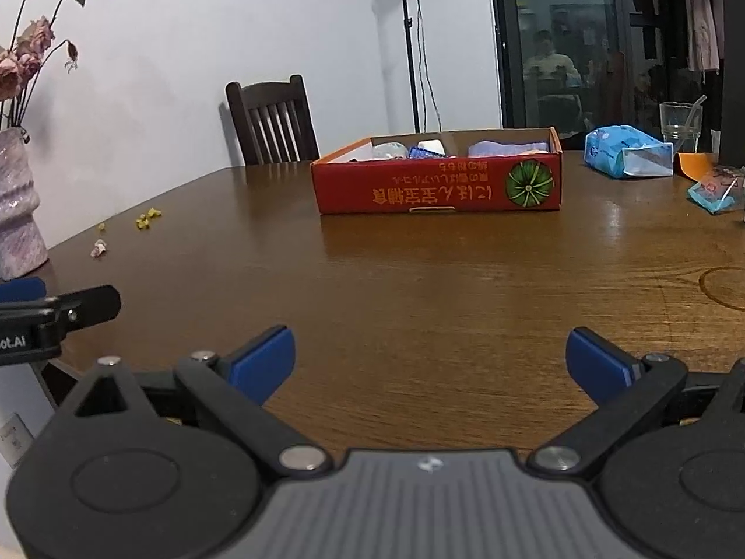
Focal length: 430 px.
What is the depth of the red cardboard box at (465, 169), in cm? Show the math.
True size: about 31.9 cm
Edge pixels: (312, 172), (561, 168)
Apparent size = sqrt((561 - 312)^2 + (172 - 168)^2) = 249 px
Depth = focal length * true size / apparent size = 430 * 31.9 / 249 = 55.1 cm
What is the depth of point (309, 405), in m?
0.23
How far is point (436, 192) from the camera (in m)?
0.53
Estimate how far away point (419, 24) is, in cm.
195.5
